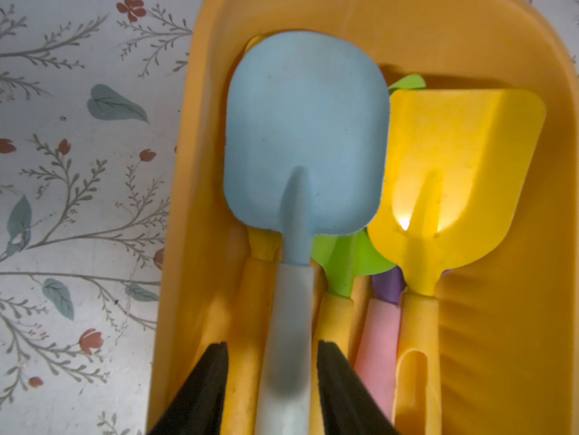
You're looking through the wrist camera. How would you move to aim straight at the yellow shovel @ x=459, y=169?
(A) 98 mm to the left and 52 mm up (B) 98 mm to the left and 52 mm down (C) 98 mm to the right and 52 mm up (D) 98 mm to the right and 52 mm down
C
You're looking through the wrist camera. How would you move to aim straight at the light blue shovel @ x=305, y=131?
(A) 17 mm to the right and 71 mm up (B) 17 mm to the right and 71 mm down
A
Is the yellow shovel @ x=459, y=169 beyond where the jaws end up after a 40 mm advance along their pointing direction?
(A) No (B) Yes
B
